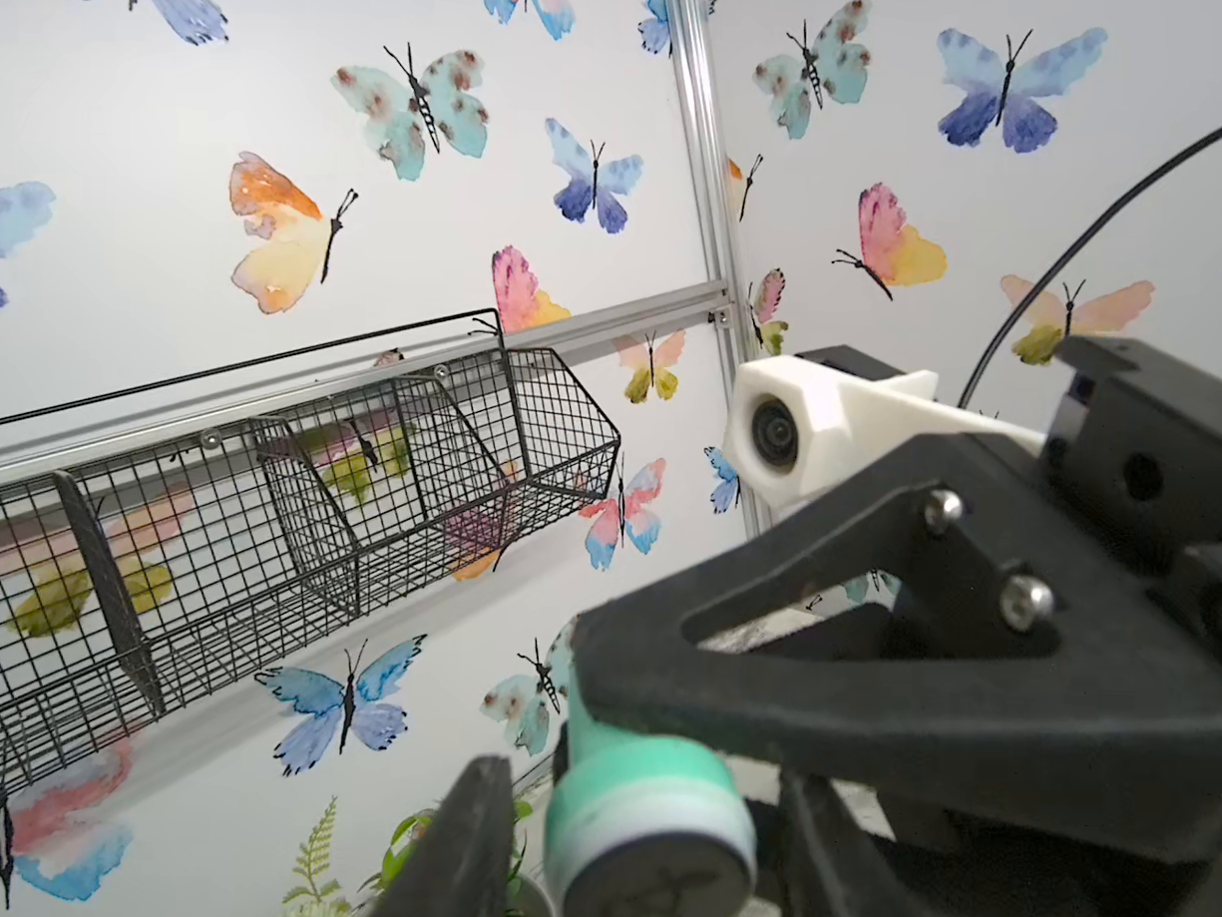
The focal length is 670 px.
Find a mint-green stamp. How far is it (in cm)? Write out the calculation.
Position in the image: (646, 838)
Edge pixels: (548, 803), (755, 834)
Size in pixels = √((755 - 548)² + (834 - 803)²) = 209 px
Real size ≈ 2.4 cm
Distance = focal length · real size / size in pixels = 670 · 2.4 / 209 = 7.7 cm
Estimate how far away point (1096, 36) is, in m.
0.56
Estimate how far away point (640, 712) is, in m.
0.08
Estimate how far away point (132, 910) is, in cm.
46.7
